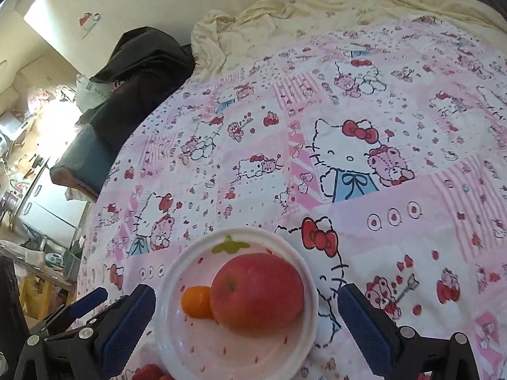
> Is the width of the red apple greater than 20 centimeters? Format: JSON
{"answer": false}
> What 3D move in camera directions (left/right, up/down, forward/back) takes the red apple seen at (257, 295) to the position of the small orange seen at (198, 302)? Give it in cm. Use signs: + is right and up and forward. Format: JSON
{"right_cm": -6.0, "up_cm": -2.9, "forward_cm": 5.8}
